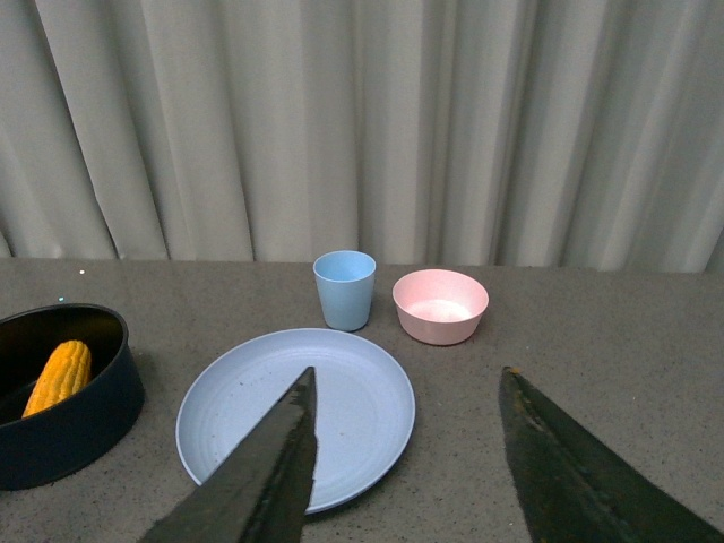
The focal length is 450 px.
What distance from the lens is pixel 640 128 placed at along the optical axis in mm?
610

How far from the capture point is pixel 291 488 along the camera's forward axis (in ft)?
0.251

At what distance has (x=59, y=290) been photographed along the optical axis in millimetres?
671

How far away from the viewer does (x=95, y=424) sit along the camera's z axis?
397mm

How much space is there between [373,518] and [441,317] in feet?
0.964

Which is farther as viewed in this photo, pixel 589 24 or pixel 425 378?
pixel 589 24

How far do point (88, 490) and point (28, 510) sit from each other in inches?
1.74

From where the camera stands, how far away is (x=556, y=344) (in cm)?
55.0

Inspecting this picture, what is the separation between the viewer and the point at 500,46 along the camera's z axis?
1.881 ft

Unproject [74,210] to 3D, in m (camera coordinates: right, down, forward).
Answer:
(-0.456, -0.104, 0.705)

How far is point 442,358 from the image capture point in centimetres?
52.9

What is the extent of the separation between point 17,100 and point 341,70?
1.457ft

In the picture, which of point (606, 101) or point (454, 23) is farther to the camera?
point (606, 101)

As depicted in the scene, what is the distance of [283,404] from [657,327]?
24.97 inches

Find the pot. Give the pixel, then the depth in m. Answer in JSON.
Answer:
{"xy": [68, 417], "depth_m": 0.372}

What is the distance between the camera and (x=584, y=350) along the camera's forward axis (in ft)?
1.770

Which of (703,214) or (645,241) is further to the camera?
(645,241)

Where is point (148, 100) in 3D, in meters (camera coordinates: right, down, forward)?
(-0.300, -0.248, 0.627)
